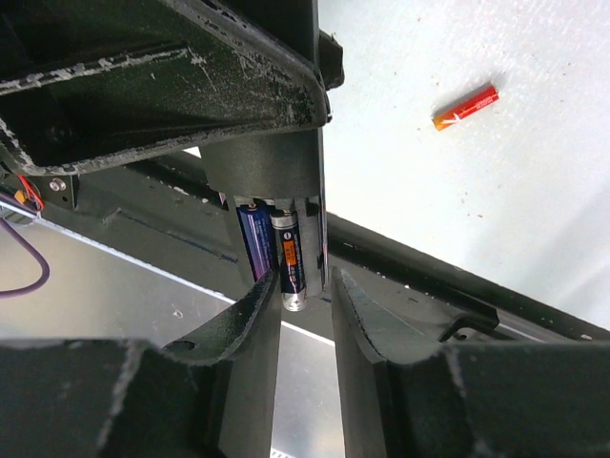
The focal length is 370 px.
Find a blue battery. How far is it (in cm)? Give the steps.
Pixel: (254, 243)
Edges: (245, 243), (273, 238)
Apparent size = sqrt((273 - 245)**2 + (243 - 238)**2) = 28 px
True size ~ 1.1 cm
Distance = focal length * true size / apparent size = 370 * 1.1 / 28 = 14.5 cm
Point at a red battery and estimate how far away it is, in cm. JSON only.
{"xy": [465, 106], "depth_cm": 24.9}
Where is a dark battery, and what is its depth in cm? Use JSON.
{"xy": [289, 256], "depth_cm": 14.0}
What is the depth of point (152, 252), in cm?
41.4
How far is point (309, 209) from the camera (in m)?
0.128
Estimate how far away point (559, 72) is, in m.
0.232
